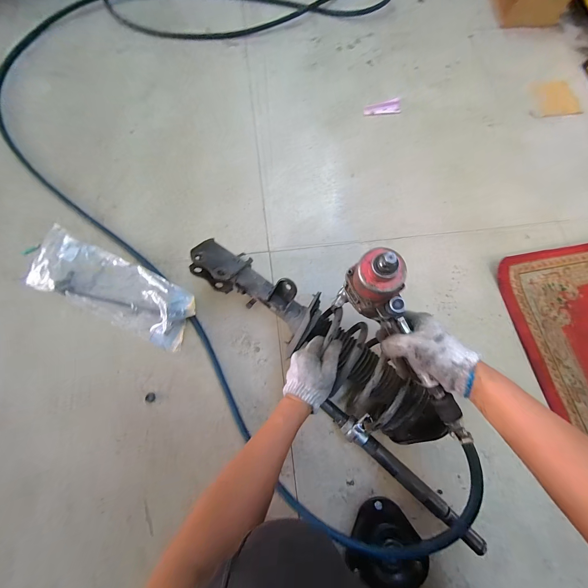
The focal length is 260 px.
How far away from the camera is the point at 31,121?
810 millimetres

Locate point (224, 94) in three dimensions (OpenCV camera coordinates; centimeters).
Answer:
(-22.5, -64.8, 84.9)

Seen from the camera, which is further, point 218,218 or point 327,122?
point 327,122

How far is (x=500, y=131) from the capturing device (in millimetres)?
848

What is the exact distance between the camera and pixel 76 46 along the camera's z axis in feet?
3.02

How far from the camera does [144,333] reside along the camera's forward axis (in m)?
0.60

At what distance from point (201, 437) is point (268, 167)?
706 mm

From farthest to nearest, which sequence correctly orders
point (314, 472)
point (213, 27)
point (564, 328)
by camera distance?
point (213, 27), point (564, 328), point (314, 472)

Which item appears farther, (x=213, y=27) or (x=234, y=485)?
(x=213, y=27)

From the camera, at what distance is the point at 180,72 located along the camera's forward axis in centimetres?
87.8

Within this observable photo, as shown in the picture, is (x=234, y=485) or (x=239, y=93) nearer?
(x=234, y=485)

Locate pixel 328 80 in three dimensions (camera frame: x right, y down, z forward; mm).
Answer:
(116, -705, 866)

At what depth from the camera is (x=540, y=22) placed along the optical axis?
0.96 metres

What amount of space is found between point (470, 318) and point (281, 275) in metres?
0.48

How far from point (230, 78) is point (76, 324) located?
0.88 meters

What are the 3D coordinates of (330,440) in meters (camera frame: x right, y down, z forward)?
(0.078, 0.312, 0.560)

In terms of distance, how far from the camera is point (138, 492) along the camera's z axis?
521 mm

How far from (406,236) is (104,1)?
56.12 inches

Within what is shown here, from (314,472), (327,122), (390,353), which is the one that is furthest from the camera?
(327,122)

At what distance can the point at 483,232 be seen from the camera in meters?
0.71

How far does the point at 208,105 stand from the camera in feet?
2.75

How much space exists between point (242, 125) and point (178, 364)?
72.0 centimetres

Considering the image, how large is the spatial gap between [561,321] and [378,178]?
58.6cm
